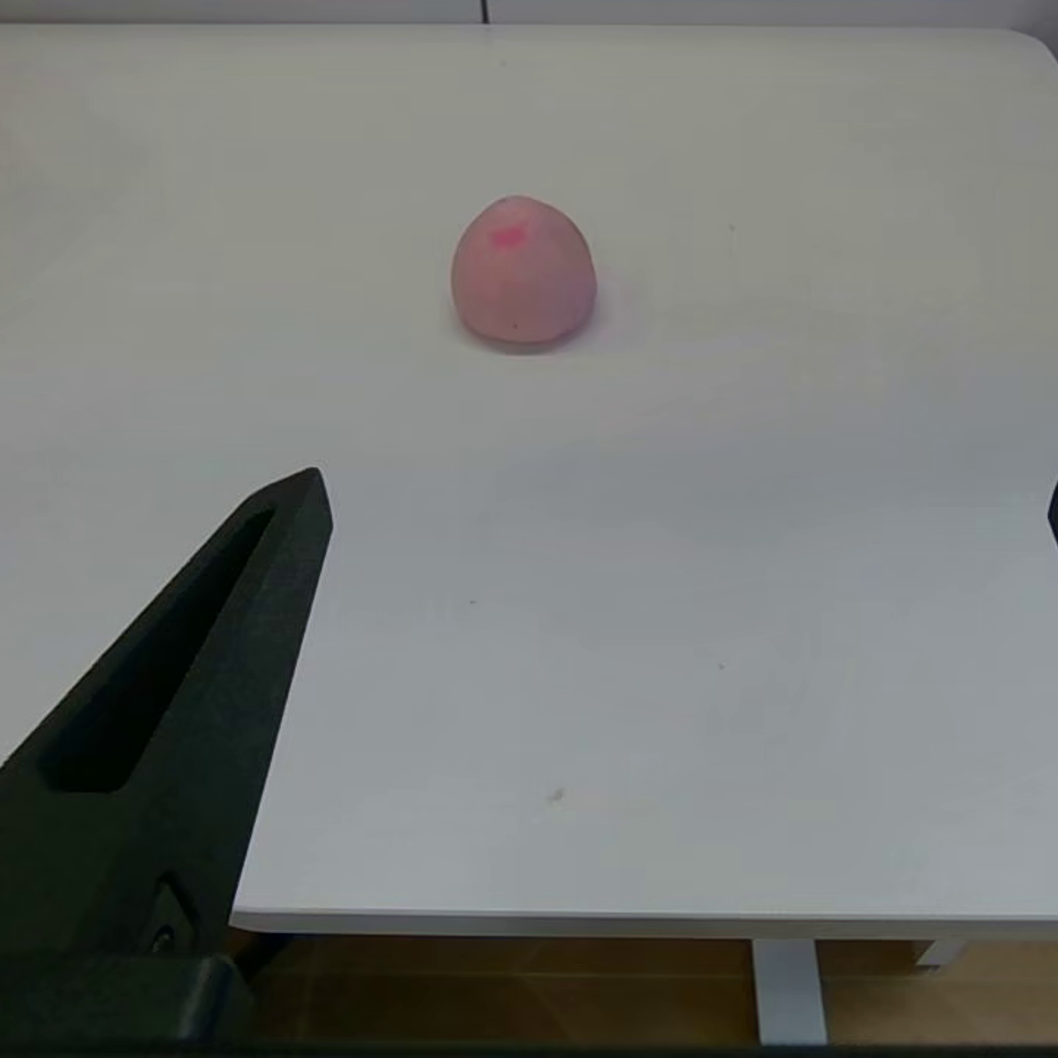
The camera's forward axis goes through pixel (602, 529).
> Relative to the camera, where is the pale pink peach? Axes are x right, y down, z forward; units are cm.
(-3.2, -9.9, 38.4)
